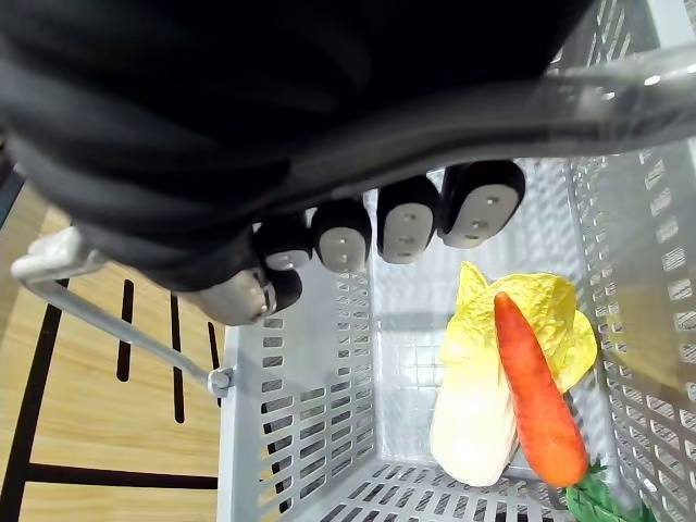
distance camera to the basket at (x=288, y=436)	0.24 m
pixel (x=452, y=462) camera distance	0.25 m
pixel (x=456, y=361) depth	0.27 m
